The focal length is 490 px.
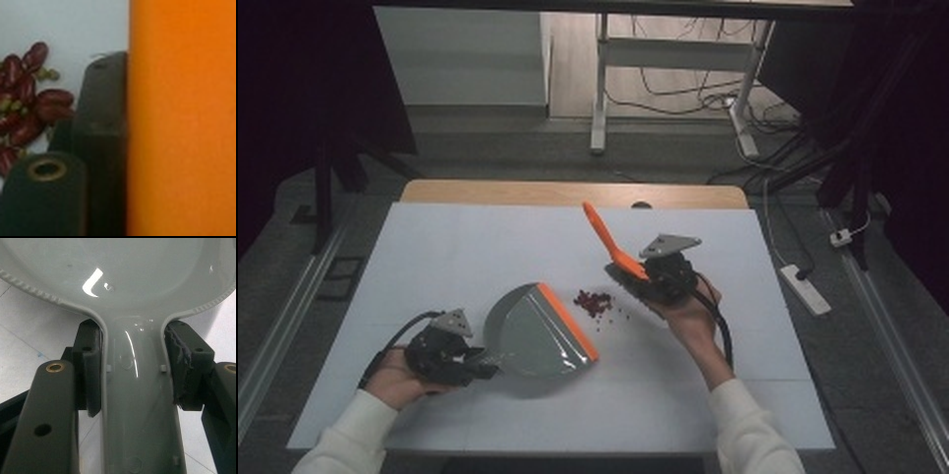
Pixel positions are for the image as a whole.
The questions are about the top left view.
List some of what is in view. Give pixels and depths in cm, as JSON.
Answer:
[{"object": "beans", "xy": [12, 108], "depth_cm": 18.9}]

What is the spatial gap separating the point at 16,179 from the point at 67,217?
0.012 meters

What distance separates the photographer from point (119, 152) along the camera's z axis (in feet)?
0.260

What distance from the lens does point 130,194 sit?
7.8 cm

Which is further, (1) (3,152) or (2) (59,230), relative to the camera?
(1) (3,152)

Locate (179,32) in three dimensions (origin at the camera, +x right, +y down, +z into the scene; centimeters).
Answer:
(1.1, -1.6, 8.8)

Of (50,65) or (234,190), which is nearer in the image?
(234,190)

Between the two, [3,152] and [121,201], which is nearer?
[121,201]

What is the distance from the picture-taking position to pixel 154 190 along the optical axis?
76 millimetres

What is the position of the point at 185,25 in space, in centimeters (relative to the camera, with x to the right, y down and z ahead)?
(1.3, -1.7, 8.8)

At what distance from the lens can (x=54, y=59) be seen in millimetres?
207

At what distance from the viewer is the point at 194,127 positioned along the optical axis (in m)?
0.080

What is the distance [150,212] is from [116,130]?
14mm

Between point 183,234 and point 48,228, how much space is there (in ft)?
0.070

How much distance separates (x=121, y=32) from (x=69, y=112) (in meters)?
0.049

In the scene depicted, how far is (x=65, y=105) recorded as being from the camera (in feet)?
0.630

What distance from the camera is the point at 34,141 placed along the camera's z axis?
0.188 m

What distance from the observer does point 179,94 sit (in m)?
0.082
